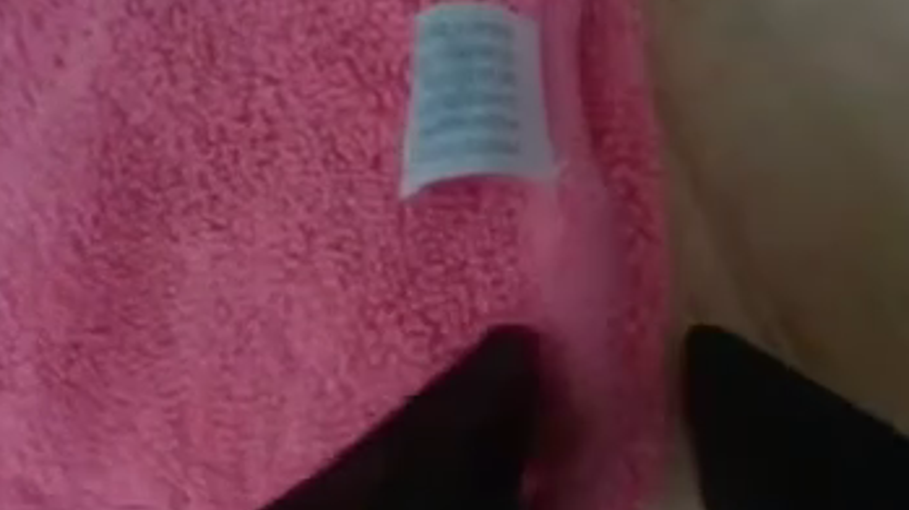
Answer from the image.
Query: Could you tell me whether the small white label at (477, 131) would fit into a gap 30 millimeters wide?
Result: Yes.
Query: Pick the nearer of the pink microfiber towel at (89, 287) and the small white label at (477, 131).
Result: The small white label.
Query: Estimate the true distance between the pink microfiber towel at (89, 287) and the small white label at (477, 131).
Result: 7.7 centimeters.
